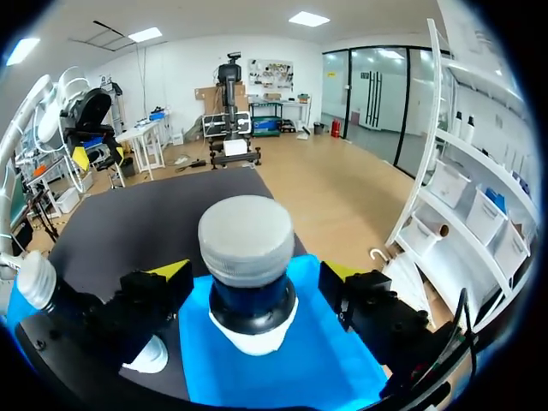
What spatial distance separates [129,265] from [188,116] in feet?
13.339

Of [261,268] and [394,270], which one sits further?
[394,270]

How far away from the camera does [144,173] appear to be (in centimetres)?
235.8

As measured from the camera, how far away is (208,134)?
3.304 metres

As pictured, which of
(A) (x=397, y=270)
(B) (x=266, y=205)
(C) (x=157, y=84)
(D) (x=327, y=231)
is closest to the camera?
(B) (x=266, y=205)

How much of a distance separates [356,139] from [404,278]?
11.614ft

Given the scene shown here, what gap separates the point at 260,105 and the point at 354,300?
4.214 m

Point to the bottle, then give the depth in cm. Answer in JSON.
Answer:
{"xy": [249, 283], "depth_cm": 6.6}

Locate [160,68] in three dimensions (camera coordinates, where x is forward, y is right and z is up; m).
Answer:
(2.640, -2.234, 2.864)

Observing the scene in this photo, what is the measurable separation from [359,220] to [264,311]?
1.705 meters

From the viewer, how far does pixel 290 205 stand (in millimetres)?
1736

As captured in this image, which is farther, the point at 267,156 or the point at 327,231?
the point at 267,156

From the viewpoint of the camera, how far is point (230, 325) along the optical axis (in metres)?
0.084

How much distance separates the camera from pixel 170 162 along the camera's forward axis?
267.5cm

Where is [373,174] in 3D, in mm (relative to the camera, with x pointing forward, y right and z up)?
(2340, 1641, 393)

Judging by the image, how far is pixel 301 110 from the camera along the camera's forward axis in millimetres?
4201

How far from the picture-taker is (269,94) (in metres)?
3.765

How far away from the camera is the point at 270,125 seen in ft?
12.549
